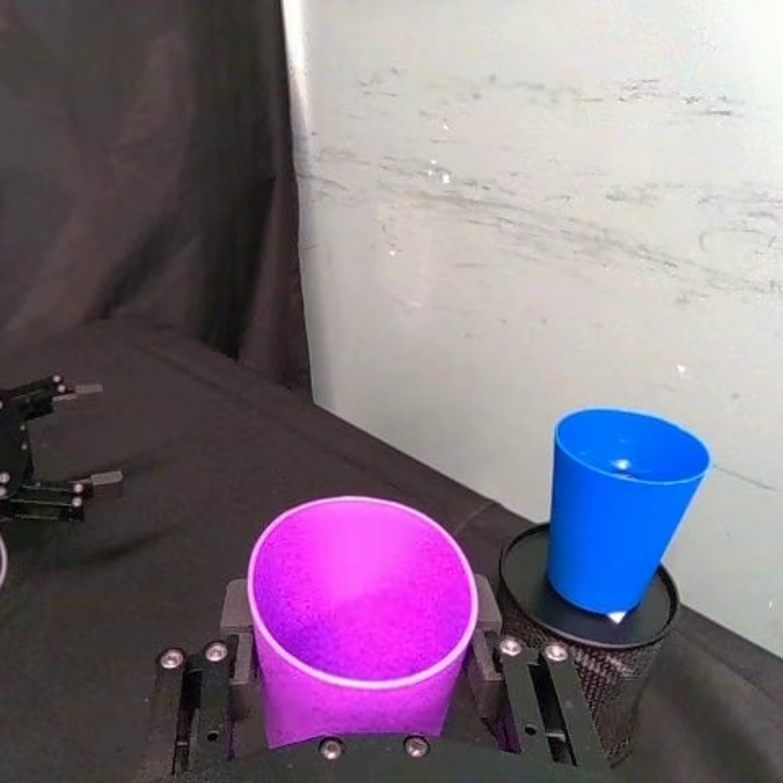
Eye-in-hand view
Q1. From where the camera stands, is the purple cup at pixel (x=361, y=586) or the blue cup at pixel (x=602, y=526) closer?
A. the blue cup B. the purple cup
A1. B

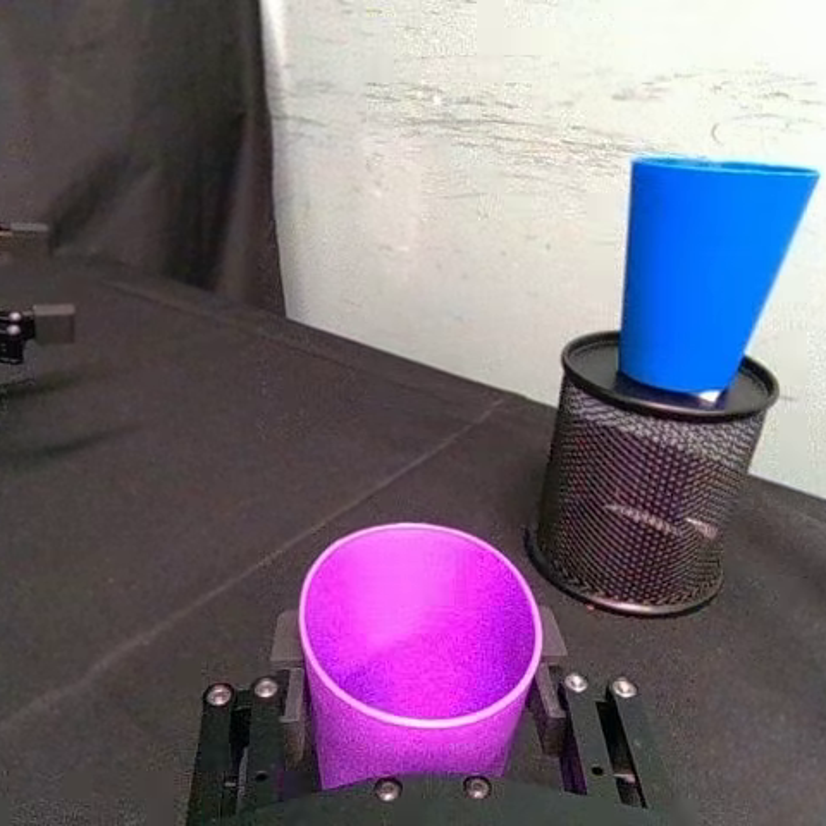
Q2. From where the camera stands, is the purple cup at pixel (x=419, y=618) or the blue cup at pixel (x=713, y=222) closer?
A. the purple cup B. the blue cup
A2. A

